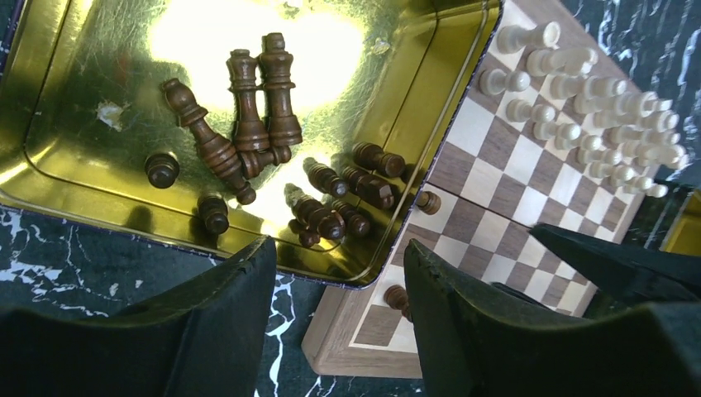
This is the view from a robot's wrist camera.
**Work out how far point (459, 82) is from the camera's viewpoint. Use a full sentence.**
The distance between the lens and point (459, 82) is 18.7 centimetres.

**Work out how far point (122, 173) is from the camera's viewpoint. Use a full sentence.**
The distance between the lens and point (122, 173) is 16.9 centimetres.

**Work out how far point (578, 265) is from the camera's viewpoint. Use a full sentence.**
The distance between the lens and point (578, 265) is 20.9 centimetres.

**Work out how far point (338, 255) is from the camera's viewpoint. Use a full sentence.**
The distance between the lens and point (338, 255) is 21.3 centimetres.

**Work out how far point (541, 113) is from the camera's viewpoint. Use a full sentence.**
The distance between the lens and point (541, 113) is 24.3 centimetres.

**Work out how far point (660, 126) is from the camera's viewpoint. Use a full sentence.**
The distance between the lens and point (660, 126) is 24.7 centimetres.

